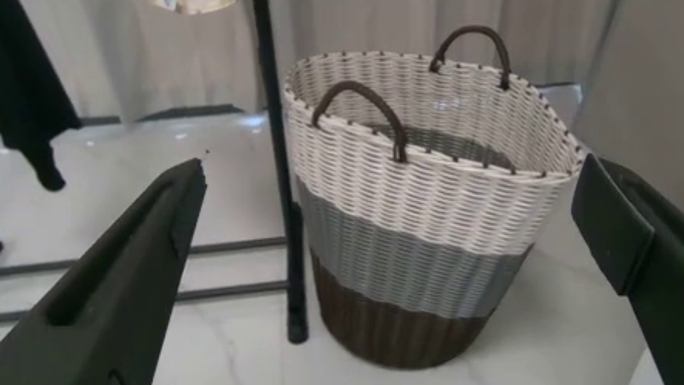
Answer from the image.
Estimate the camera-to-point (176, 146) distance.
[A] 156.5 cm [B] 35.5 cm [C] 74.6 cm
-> A
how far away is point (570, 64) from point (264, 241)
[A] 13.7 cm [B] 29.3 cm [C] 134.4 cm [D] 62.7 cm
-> C
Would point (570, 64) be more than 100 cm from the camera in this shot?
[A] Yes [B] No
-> A
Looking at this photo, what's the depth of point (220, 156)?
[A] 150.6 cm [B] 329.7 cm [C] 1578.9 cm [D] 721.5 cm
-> A
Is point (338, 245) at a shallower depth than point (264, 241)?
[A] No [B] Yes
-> B
